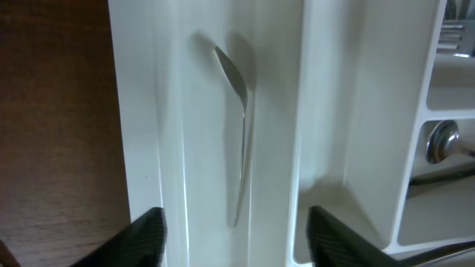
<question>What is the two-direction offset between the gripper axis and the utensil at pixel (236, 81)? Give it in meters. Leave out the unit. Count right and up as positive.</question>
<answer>(-0.001, 0.032)</answer>
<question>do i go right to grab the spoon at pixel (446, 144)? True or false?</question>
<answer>true</answer>
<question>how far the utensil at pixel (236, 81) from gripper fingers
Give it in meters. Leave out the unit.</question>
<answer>0.097</answer>
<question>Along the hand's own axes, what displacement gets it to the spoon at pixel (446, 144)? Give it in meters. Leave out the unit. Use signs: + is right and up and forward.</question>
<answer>(0.178, -0.026, 0.108)</answer>
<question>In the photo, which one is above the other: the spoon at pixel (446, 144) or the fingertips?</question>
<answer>the spoon at pixel (446, 144)</answer>
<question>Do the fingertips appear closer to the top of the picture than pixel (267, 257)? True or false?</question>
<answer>true</answer>
